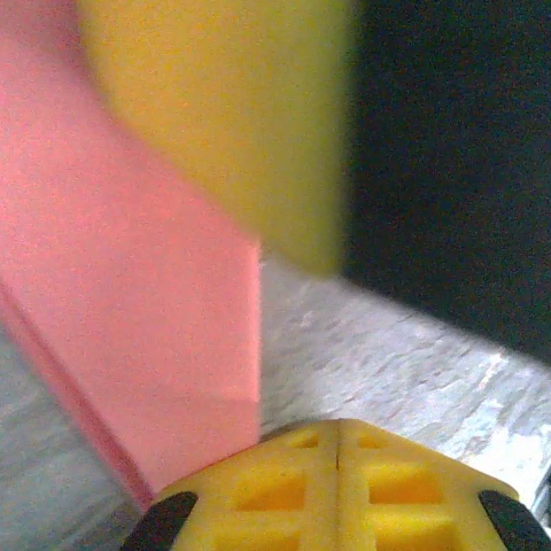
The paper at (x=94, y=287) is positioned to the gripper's left.
